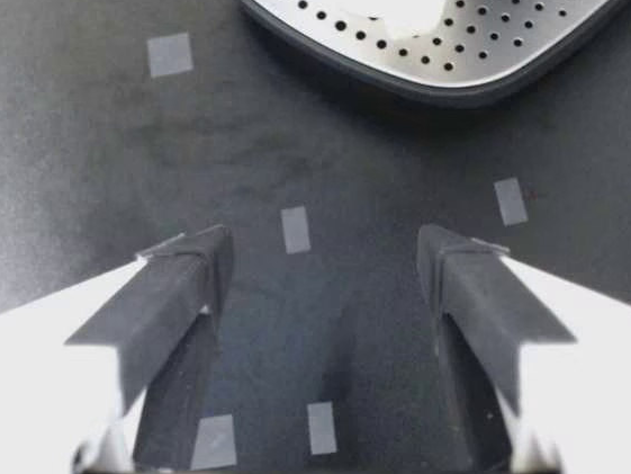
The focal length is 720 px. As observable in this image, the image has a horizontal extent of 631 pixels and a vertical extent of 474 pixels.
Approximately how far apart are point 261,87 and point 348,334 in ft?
0.378

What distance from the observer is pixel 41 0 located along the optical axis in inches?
13.16

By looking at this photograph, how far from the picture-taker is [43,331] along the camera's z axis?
76 mm

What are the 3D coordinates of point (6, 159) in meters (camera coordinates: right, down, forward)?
(-0.136, -0.034, 0.316)

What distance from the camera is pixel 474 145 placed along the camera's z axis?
0.304 meters

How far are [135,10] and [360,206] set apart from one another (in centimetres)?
13.9

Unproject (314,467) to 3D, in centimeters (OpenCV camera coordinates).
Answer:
(0.0, 8.9, 27.6)

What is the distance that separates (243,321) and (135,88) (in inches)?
4.57

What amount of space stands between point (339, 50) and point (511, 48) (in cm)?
6.6

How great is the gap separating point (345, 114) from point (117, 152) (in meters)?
0.101

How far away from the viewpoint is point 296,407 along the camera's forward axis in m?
0.282

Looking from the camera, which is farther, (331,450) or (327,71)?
(327,71)

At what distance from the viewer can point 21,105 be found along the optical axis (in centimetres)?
32.2

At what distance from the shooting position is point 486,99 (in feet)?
0.939

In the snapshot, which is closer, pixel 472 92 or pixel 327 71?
pixel 472 92

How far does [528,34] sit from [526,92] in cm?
3.7

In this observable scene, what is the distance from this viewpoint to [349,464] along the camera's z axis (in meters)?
0.276

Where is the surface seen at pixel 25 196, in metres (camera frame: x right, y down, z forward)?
(-0.126, -0.018, 0.311)

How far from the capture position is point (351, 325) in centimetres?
28.9

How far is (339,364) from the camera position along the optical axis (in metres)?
0.285
